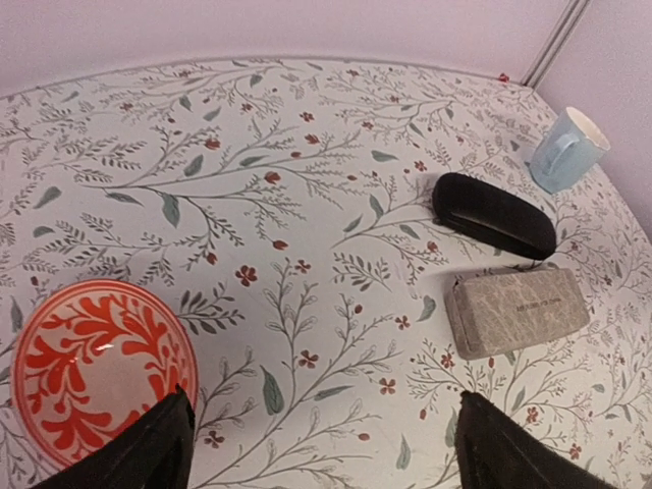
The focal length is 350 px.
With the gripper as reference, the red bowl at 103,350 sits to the left.
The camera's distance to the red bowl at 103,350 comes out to 7 in.
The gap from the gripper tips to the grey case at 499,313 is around 8 in.
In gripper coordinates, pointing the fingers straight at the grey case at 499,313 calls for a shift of 6 in right and 3 in down.
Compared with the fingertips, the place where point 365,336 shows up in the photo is higher.
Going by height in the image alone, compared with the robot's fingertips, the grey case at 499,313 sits higher.
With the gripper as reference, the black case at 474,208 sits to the right.
